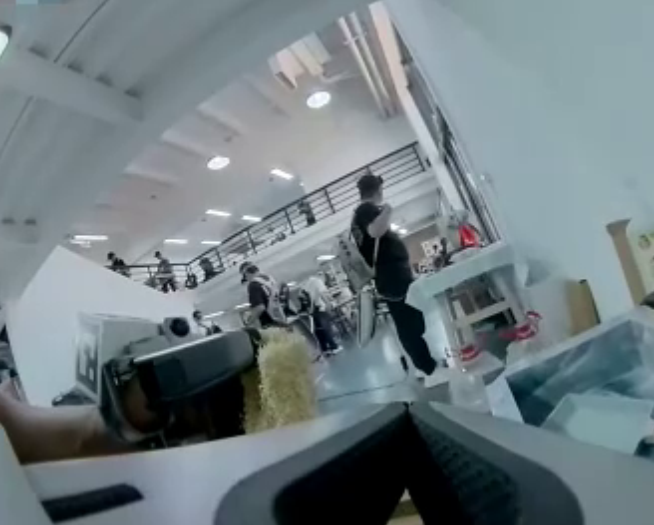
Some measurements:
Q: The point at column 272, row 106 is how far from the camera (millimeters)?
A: about 5638 mm
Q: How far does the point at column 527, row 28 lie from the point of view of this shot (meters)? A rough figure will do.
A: about 0.67 m
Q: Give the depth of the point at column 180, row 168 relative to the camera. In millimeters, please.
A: about 6177 mm
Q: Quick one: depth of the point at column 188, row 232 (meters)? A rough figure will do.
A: about 7.11 m
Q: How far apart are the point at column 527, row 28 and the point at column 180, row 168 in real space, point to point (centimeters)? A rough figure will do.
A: about 672 cm
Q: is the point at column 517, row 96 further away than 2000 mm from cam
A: no
